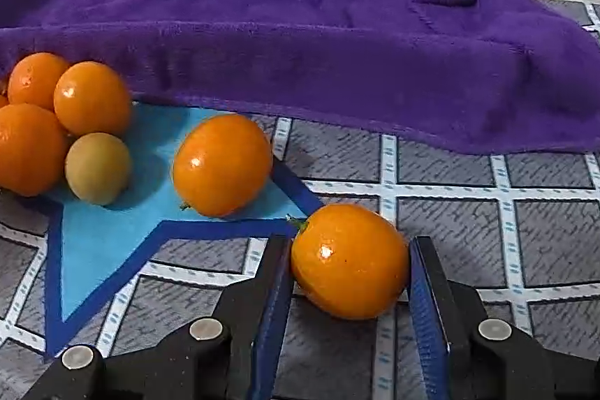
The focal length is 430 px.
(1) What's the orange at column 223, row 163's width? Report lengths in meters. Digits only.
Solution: 0.034
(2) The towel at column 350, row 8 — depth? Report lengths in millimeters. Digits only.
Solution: 223
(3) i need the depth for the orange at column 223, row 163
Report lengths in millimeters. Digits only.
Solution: 129
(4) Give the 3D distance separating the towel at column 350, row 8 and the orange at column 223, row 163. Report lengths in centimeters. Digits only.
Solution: 12.8
